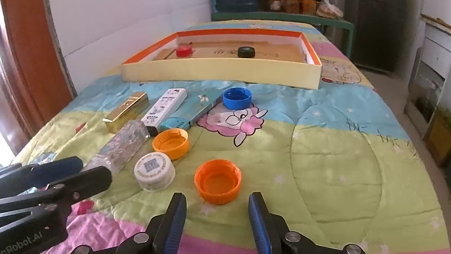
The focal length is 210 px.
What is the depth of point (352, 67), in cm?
30.4
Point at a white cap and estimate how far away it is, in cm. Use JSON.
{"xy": [155, 170], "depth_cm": 14.0}
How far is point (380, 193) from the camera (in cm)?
11.7
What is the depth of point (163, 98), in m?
0.224
